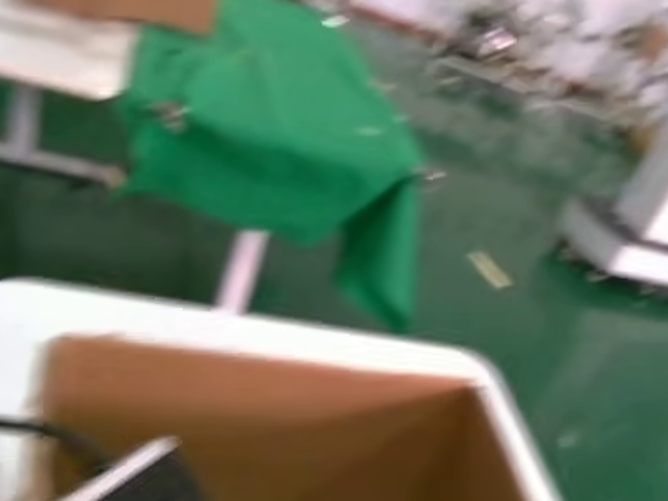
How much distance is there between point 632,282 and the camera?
306.5 cm

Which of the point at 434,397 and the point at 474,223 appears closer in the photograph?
the point at 434,397

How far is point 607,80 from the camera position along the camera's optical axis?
224.10 inches

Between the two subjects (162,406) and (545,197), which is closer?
(162,406)

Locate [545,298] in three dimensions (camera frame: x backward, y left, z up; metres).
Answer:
(-2.716, -0.865, -0.195)

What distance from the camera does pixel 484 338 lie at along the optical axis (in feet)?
7.56

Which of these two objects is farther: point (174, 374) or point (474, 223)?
point (474, 223)

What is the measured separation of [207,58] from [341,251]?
1.654ft

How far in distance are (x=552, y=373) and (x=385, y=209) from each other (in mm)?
1159

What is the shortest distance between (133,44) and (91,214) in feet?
3.29

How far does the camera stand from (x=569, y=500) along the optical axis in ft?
5.62

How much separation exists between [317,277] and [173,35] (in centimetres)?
99.3

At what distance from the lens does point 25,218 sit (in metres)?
2.24

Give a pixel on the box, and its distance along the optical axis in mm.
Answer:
(284, 491), 550 mm

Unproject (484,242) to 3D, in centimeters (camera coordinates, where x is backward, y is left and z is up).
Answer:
(-301.3, -67.4, 3.4)

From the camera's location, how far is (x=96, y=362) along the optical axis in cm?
46.2

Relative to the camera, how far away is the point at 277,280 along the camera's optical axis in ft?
7.44

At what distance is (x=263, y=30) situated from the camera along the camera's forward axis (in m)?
1.88
